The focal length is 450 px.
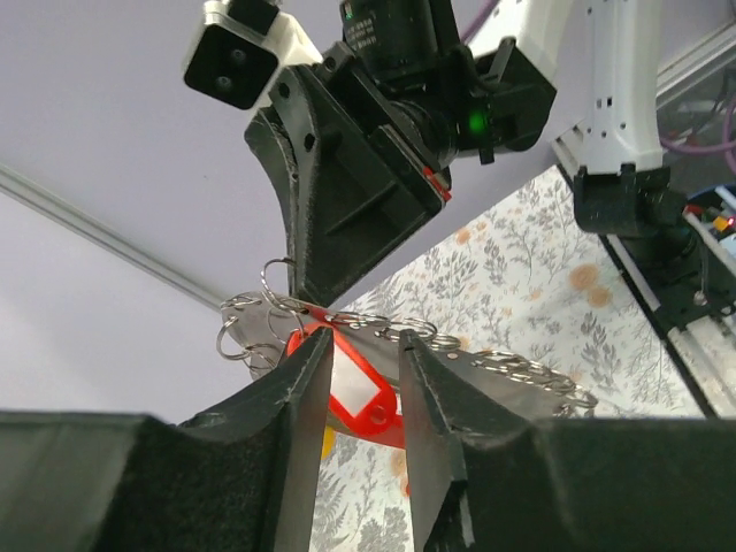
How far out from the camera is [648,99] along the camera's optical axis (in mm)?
410

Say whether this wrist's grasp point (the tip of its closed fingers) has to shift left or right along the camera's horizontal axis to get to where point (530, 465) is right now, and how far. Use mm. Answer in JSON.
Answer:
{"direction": "right", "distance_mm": 17}

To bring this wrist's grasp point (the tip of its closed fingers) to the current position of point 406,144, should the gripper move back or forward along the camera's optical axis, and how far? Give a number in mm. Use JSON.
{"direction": "forward", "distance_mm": 68}

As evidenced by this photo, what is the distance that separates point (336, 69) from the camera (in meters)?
0.21

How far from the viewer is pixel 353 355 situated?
159mm

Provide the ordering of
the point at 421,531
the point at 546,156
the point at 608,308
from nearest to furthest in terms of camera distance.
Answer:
the point at 421,531, the point at 608,308, the point at 546,156

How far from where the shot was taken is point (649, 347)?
47.3 cm

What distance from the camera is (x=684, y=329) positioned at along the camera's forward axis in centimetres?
45.8

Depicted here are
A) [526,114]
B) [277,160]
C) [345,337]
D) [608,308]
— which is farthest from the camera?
[608,308]

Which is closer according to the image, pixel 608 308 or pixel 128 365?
pixel 608 308

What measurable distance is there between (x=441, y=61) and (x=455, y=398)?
0.25 m

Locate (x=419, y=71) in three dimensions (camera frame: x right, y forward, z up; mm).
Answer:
(30, 274, 130)

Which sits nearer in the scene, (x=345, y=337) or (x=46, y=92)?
(x=345, y=337)

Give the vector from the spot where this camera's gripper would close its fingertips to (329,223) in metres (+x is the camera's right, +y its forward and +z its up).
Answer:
(-0.014, 0.040, 0.043)

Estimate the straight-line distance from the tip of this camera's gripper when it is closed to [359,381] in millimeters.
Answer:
17

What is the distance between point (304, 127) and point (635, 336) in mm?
452

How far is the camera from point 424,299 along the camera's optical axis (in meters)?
0.79

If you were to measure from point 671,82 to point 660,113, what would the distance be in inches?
1.95

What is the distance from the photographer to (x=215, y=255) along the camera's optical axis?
3.043 ft

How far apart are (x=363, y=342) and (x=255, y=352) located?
4.3 centimetres

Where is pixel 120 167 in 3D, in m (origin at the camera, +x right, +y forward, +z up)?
(-0.443, 0.784, 0.203)

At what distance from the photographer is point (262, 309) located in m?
0.17

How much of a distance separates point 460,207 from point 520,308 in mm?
283

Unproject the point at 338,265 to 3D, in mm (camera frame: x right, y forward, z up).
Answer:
(-13, 182, 7)

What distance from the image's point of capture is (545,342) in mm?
568

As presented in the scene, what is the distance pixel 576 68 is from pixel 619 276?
353mm
